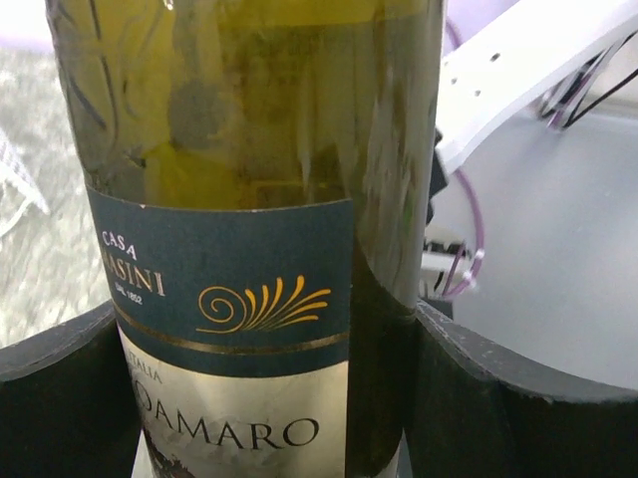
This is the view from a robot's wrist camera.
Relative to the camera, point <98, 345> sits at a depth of 0.091 m.
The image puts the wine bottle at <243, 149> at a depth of 0.061 m.
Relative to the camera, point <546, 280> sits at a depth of 0.435 m.
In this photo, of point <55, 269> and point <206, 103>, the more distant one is point <55, 269>.
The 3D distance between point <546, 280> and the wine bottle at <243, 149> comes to 0.444 m.
